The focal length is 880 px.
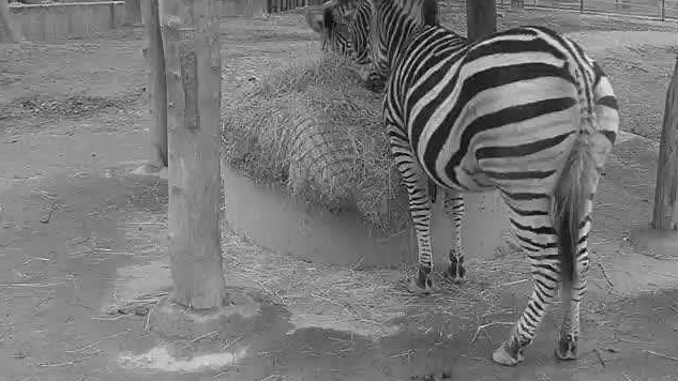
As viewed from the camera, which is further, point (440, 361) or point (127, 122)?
point (127, 122)

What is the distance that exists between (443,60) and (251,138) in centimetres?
187

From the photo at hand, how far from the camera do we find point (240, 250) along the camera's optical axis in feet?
20.1

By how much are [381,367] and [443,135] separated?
1.24 metres

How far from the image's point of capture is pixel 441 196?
5807 millimetres

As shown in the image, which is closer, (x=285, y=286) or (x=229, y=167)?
(x=285, y=286)

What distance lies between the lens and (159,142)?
26.1 feet

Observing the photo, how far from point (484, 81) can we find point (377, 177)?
56.5 inches

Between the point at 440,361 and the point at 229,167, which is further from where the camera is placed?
the point at 229,167

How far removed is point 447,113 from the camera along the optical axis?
4611 mm

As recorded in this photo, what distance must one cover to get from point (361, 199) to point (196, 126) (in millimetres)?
1406

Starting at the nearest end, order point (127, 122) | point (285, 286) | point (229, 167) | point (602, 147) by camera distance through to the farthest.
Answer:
point (602, 147), point (285, 286), point (229, 167), point (127, 122)

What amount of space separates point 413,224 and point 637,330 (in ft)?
4.87

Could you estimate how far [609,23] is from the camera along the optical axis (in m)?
21.8

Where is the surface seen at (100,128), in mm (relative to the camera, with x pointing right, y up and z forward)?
(-2724, 705, 9910)

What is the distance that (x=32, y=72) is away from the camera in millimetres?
12883

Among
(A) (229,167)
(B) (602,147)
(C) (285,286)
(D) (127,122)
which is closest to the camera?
(B) (602,147)

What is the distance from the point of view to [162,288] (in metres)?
5.36

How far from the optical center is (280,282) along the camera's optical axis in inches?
218

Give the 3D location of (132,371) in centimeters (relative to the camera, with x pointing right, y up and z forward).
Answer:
(-100, -87, 431)

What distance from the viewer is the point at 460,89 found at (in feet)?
14.8

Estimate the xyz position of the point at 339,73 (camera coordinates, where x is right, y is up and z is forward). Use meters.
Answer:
(0.00, 0.88, 6.52)

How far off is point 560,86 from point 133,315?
2638mm
